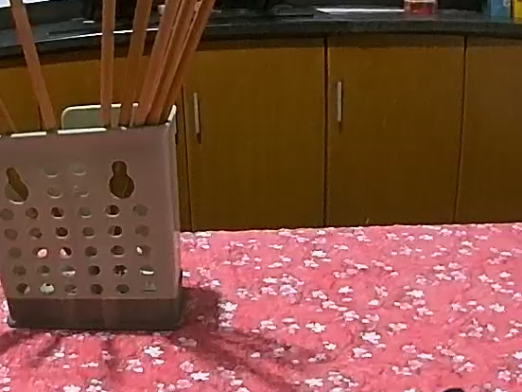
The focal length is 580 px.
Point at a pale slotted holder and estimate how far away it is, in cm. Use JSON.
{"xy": [82, 204], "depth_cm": 36.2}
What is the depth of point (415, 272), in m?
0.451
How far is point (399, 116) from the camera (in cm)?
150.0
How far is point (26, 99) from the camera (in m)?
1.443
